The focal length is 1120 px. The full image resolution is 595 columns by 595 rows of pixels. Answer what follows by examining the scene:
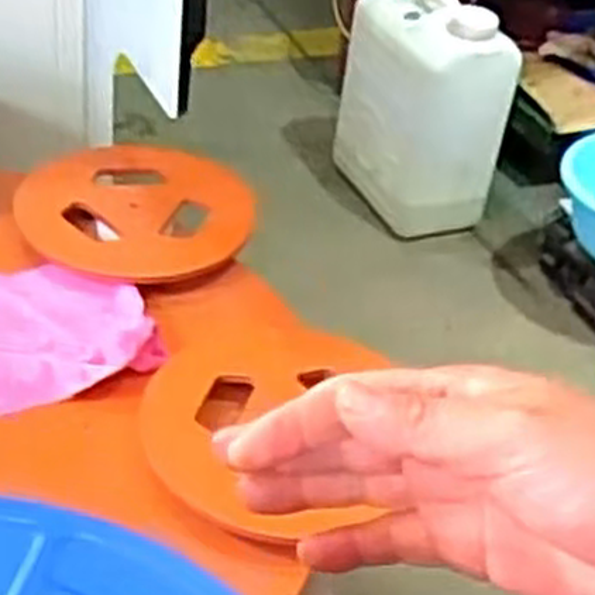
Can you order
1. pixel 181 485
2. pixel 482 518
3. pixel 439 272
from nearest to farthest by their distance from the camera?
pixel 482 518
pixel 181 485
pixel 439 272

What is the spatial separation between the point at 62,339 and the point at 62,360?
0.055 meters

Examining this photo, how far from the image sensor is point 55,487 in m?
0.994

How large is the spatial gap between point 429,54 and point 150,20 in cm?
74.0

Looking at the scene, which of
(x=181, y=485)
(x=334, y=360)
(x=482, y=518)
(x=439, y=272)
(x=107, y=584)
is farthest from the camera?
(x=439, y=272)

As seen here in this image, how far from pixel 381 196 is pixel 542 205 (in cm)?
38.5

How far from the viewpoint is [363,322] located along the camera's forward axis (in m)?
1.977

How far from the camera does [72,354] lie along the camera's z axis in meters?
1.060

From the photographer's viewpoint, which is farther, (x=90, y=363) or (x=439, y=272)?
(x=439, y=272)

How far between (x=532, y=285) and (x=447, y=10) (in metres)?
0.513

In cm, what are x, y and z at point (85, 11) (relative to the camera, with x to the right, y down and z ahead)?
(-27.3, -36.6, 144.1)

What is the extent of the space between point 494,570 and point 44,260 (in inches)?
35.39

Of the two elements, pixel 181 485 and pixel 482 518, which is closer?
pixel 482 518

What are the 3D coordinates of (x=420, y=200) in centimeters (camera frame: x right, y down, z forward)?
(22.6, -17.7, 210.9)

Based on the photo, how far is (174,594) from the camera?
326 millimetres

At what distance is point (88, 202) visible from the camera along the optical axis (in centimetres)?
126.9

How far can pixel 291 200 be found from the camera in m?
2.161

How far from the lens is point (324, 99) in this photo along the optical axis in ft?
7.983

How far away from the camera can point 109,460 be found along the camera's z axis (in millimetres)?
1019

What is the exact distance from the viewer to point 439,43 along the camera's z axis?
189.4cm

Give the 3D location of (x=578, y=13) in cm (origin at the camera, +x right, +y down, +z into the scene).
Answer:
(57.8, -58.5, 240.0)

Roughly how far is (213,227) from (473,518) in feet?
2.920
